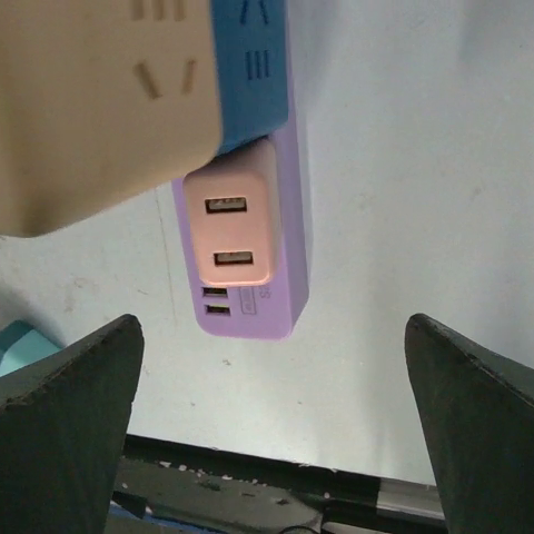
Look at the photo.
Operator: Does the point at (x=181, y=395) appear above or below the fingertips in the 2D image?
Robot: The point at (x=181, y=395) appears below the fingertips in the 2D image.
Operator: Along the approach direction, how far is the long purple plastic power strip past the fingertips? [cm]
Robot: 4.3 centimeters from the fingertips.
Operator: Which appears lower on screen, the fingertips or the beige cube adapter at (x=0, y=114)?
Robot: In the image, the fingertips appear lower than the beige cube adapter at (x=0, y=114).
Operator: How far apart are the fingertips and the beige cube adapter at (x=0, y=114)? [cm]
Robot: Roughly 9.7 centimeters.
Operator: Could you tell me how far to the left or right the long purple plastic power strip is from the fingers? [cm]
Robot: Close to 0.3 centimeters left.
